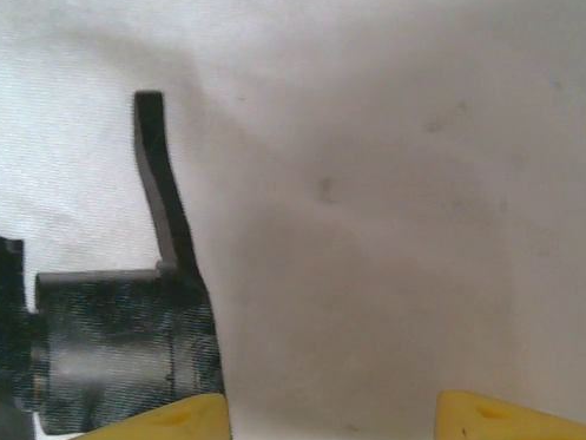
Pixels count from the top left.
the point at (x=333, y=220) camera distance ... 103 mm
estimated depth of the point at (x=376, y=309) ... 101 mm
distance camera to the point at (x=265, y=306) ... 106 mm
